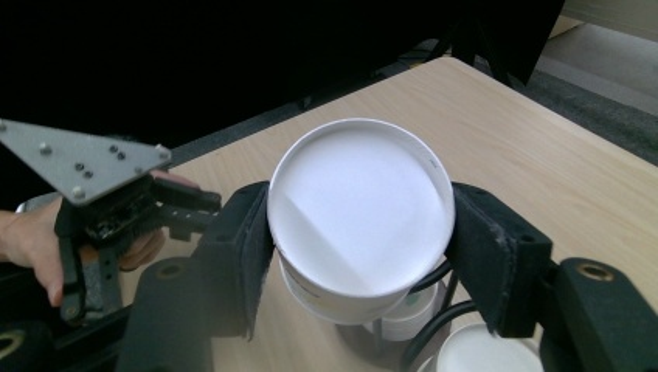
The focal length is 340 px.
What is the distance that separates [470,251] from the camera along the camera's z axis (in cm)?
8.6

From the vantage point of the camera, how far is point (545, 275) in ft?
0.232

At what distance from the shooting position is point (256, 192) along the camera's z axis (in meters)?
0.092

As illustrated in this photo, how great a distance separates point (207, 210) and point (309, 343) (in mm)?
152

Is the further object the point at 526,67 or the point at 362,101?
the point at 526,67

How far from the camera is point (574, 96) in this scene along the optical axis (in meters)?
1.484

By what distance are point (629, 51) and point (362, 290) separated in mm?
2118

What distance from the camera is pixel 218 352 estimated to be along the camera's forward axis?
0.313 metres

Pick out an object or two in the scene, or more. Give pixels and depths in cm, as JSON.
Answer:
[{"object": "tilted paper cup", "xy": [357, 210], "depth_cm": 9.0}, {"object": "holder", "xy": [388, 343], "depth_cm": 28.4}]

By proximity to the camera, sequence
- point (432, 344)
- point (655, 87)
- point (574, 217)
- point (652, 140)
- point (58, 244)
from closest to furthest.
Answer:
point (58, 244) < point (432, 344) < point (574, 217) < point (652, 140) < point (655, 87)

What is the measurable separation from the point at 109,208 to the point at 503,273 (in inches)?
9.41

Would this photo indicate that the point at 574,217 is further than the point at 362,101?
No

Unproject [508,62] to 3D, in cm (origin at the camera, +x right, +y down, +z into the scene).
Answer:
(76.4, -52.2, 142.3)

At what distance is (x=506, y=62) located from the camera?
1.423 metres

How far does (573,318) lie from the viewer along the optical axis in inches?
2.32

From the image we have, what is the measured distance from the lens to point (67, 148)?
19.8cm

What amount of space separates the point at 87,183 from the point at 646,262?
0.453 metres

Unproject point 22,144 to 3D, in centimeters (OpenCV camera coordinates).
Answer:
(-17.2, -2.3, 18.8)
